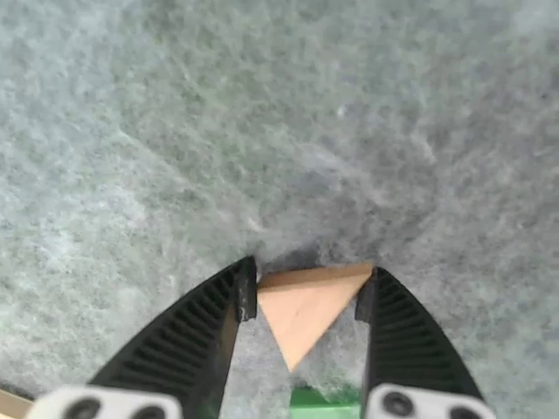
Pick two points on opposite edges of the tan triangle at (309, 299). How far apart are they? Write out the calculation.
Real size ≈ 2.2 cm
Edges: (278, 273), (334, 320)
Size in the image = sqrt((334 - 278)^2 + (320 - 273)^2) = 73 px
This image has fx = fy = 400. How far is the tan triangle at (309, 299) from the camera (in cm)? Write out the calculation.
Depth = focal length * real size / size in the image = 400 * 2.2 / 73 = 12.1 cm
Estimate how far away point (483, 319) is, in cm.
12.0
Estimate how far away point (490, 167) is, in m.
0.10
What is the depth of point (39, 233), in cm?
13.2
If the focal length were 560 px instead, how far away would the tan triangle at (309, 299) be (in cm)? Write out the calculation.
Depth = focal length * real size / size in the image = 560 * 2.2 / 73 = 16.9 cm
